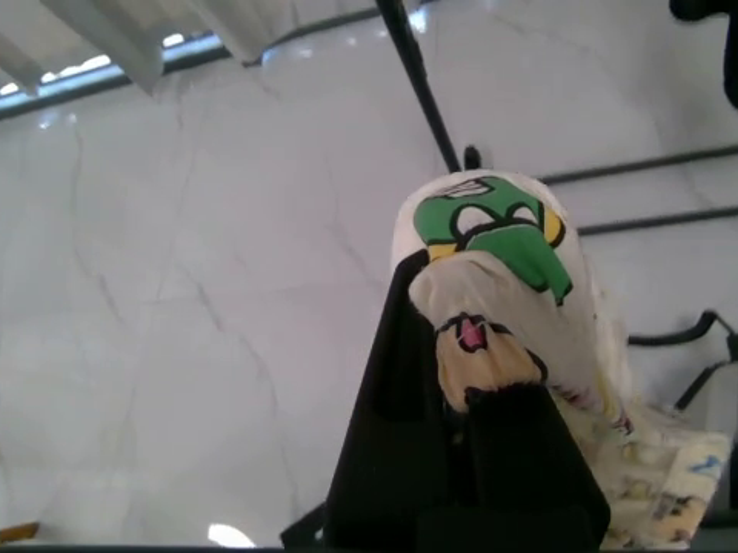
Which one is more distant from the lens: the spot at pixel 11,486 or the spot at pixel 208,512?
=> The spot at pixel 11,486
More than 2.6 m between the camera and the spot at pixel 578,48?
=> No
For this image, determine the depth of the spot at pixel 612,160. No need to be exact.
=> 1.09 m
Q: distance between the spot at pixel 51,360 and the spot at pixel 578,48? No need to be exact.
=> 1.70 m
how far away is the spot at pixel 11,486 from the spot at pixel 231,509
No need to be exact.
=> 0.69 m
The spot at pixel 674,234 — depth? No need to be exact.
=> 0.98 m
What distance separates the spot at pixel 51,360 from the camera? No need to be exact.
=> 1.49 m
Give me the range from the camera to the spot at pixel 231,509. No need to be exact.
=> 1.13 m
